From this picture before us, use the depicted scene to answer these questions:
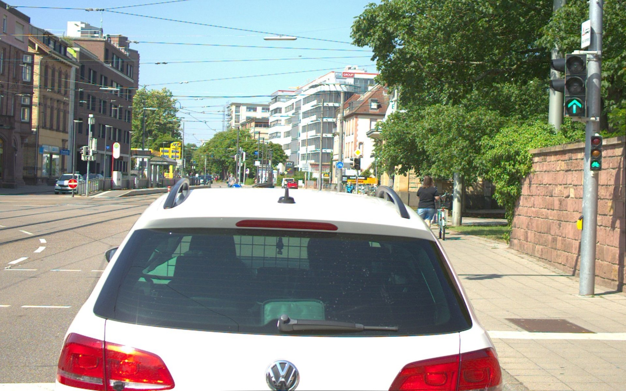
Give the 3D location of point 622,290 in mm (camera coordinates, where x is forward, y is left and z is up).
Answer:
(15574, -4347, -1368)

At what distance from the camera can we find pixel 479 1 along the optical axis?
2573 centimetres

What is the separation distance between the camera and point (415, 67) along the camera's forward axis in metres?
29.6

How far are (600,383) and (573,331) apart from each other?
3.19m

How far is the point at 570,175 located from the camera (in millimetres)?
18929

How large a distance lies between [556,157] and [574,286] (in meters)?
4.25

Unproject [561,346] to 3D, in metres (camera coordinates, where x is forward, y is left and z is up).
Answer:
(9.98, -2.24, -1.37)

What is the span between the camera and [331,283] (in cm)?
390

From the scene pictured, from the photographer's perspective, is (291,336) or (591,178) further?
(591,178)

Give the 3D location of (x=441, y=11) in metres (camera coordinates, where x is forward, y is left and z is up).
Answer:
(24.80, -2.91, 3.97)

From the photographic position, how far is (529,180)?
72.9ft

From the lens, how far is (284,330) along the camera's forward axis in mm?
3575

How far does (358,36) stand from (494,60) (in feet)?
13.8

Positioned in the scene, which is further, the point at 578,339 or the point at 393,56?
the point at 393,56

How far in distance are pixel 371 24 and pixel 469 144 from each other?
11.8m

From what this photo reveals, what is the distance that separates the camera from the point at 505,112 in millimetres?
37997

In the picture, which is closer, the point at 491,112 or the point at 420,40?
the point at 420,40

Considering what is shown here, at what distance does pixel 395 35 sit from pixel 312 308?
2433cm

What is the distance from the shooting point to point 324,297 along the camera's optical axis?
3838mm

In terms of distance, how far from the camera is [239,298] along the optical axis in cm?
377

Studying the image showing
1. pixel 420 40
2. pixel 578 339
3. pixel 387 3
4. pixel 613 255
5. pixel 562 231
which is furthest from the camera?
pixel 387 3

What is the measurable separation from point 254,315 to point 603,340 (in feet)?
24.1

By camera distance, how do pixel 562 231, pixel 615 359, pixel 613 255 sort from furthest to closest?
pixel 562 231, pixel 613 255, pixel 615 359
